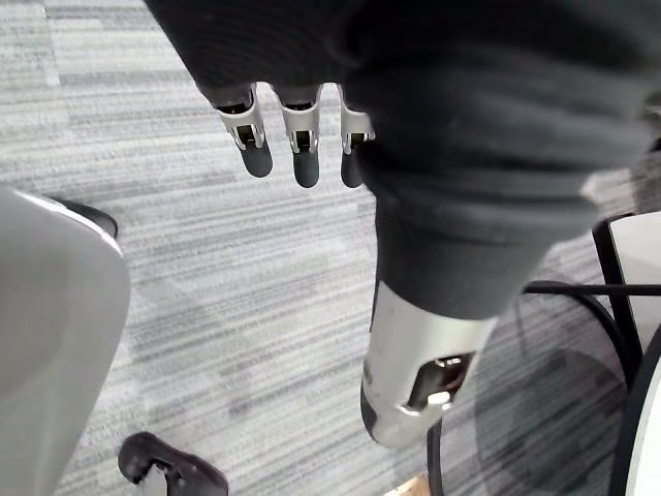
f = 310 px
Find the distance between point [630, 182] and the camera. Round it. 0.99 metres
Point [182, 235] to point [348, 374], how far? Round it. 0.40 metres
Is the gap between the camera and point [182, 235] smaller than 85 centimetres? yes
